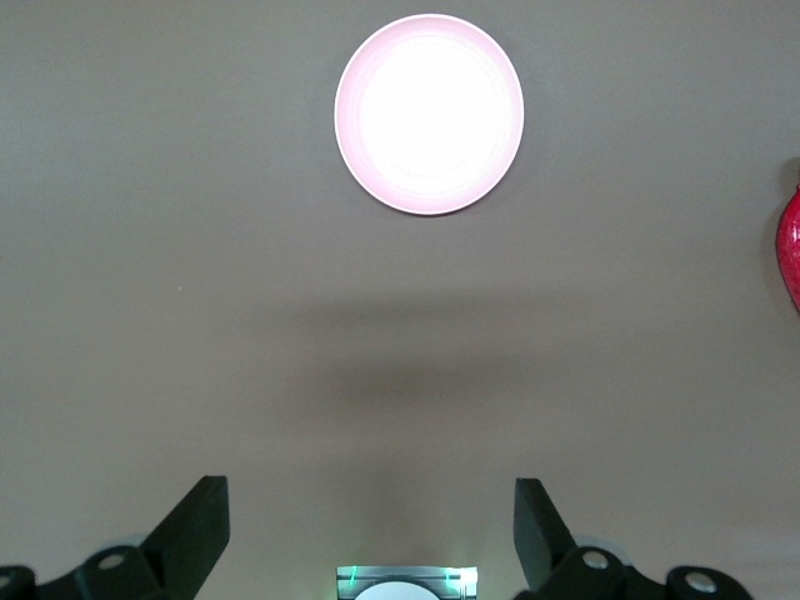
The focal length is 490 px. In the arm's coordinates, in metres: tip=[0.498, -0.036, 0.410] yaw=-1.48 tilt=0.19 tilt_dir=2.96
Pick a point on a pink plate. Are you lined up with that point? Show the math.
Pink plate: at (429, 113)
Where the gripper would land: (412, 263)
Error right in the picture ≈ 0.020 m
Error up in the picture ≈ 0.164 m
Picture right, in the arm's axes = (cos(yaw), sin(yaw)) = (cos(-1.48), sin(-1.48)) = (0.091, -0.996)
Picture up, in the arm's axes = (-sin(yaw), cos(yaw)) = (0.996, 0.091)
Move = error right · picture right + error up · picture up = 0.020 · (0.091, -0.996) + 0.164 · (0.996, 0.091) = (0.165, -0.005) m
Target = tip + move = (0.498, -0.036) + (0.165, -0.005) = (0.663, -0.041) m
Distance to move = √(0.165² + (-0.005)²) = 0.165 m
Lined up (within 0.02 m)? 0.165 ≥ 0.02, so no
